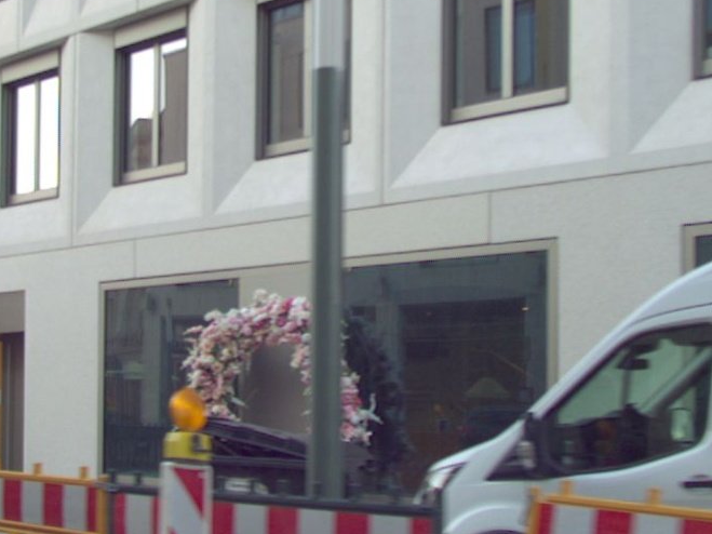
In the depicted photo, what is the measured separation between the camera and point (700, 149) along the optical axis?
1017 cm

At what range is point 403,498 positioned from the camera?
467cm

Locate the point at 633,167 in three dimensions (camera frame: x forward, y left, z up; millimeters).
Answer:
(10493, -2501, 864)

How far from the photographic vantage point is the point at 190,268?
13564 millimetres

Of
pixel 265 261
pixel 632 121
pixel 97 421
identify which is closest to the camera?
pixel 632 121

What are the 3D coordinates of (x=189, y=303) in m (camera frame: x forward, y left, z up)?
(37.95, 5.93, -1.25)

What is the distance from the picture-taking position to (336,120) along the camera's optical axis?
566 cm

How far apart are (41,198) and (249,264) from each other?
4.57m

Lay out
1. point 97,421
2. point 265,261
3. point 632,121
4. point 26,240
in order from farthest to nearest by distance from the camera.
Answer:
point 26,240 → point 97,421 → point 265,261 → point 632,121

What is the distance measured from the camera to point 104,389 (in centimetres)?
1432

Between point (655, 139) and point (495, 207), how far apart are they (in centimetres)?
161

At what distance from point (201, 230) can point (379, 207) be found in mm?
2644

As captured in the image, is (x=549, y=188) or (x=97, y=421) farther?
(x=97, y=421)

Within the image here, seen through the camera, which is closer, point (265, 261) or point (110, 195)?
point (265, 261)

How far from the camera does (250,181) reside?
1330cm

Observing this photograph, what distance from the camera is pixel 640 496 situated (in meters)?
4.73

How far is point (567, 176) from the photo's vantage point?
35.6 feet

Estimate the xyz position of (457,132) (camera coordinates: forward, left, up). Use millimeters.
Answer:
(11876, -1033, 1361)

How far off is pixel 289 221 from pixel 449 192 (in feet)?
6.87

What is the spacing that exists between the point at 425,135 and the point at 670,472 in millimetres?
6811

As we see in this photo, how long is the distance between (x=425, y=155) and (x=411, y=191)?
0.41m

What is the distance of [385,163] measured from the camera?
473 inches
